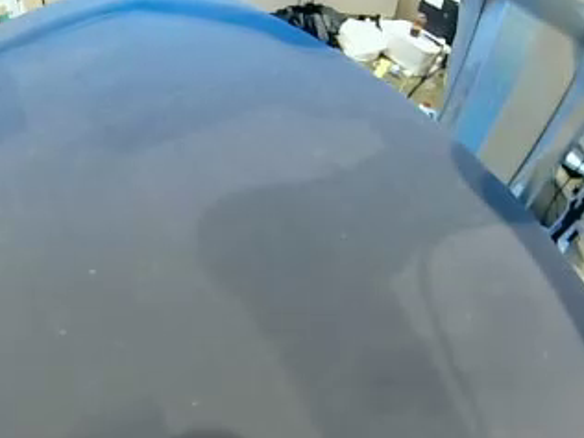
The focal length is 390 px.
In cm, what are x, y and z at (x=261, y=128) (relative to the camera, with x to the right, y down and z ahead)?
(-3.3, -11.0, 46.2)

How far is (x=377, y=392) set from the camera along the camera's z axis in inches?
10.95

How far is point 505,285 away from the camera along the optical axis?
372mm

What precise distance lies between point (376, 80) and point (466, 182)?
0.226 metres

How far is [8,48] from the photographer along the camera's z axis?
62.2cm

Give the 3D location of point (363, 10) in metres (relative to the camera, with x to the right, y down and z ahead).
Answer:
(0.609, -1.647, 2.713)

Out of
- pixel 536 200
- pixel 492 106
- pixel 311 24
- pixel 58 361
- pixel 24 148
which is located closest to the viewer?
pixel 58 361

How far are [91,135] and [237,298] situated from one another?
11.22 inches

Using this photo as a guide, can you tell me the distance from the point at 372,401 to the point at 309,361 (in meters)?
0.059

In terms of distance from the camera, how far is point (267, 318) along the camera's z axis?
0.304 meters

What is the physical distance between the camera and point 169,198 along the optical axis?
0.372 m

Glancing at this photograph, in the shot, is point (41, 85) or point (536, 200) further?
point (536, 200)

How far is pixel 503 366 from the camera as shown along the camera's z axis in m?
0.311

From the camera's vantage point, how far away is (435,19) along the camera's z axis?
226.6 cm

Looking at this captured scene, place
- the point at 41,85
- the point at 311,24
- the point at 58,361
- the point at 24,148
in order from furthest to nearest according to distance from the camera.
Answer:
the point at 311,24 > the point at 41,85 > the point at 24,148 > the point at 58,361

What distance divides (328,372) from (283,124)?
303 mm

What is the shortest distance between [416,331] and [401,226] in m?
0.116

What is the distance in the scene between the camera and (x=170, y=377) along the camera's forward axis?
260mm

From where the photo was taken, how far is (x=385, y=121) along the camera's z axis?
1.696 feet

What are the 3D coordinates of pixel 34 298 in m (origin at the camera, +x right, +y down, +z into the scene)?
(-0.223, 0.060, 0.282)

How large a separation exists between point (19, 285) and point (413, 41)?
2.481 meters

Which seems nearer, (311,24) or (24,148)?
(24,148)

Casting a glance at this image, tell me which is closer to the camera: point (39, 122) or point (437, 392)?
point (437, 392)
